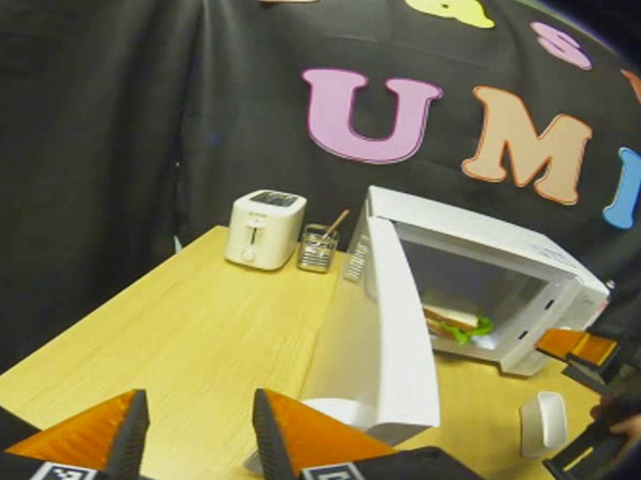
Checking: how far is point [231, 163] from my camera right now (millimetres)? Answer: It's roughly 844 mm from the lens.
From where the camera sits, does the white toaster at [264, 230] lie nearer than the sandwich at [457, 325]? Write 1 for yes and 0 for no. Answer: 0
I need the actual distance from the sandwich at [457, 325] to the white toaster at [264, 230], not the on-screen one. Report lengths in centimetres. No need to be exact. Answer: Best guess: 40 cm.
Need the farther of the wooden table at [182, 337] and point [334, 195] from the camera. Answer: I'd go with point [334, 195].
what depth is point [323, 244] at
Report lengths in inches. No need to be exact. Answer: 30 in.
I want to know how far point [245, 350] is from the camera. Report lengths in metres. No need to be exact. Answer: That's 0.46 m.
